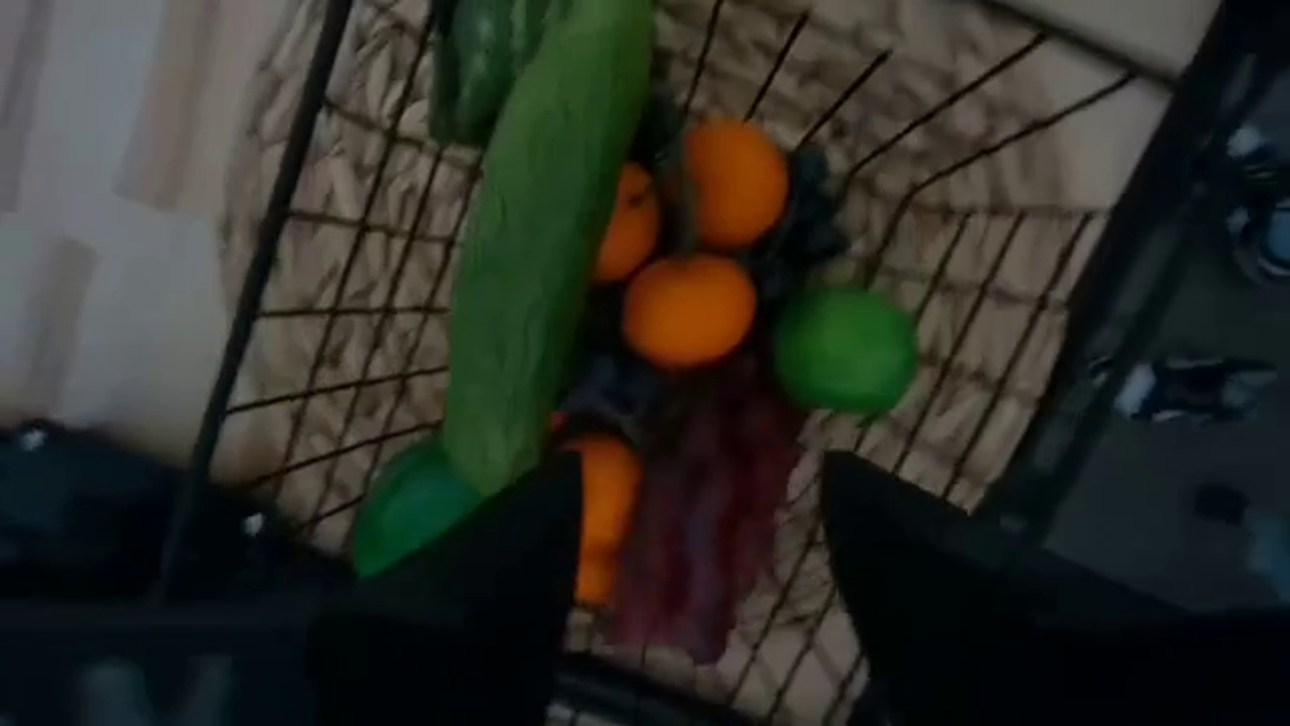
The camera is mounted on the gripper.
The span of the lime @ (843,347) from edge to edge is five centimetres.
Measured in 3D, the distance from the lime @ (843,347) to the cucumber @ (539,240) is eleven centimetres.
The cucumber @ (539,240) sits seventeen centimetres from the camera.
